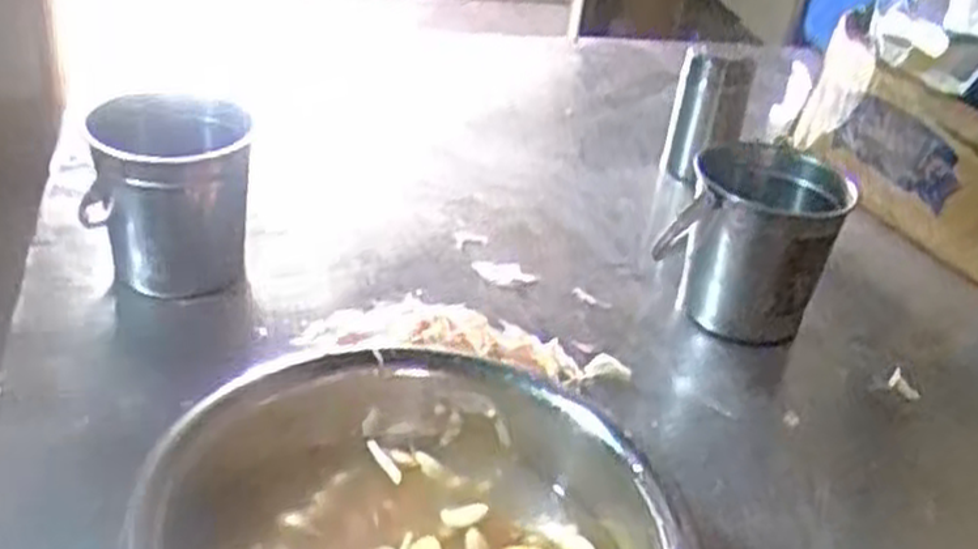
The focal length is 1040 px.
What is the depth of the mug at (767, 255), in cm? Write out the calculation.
Endpoints: (793, 148), (706, 331)
Physical size ≈ 17.8 cm
Size in the image = √((793 - 706)² + (331 - 148)²) = 203 px
Distance from the camera = focal length · physical size / size in the image = 1040 · 17.8 / 203 = 91.2 cm
